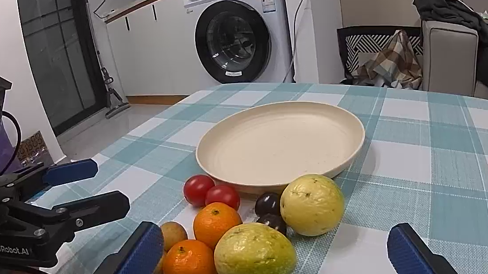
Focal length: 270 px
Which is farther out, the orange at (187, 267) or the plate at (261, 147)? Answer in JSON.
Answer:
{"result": "plate"}
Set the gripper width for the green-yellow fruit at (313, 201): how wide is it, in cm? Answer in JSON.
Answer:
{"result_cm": 4.7}
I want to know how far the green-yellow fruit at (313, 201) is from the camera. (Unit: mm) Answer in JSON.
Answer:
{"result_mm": 186}
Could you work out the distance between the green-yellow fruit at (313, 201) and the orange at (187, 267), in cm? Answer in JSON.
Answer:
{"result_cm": 9.7}
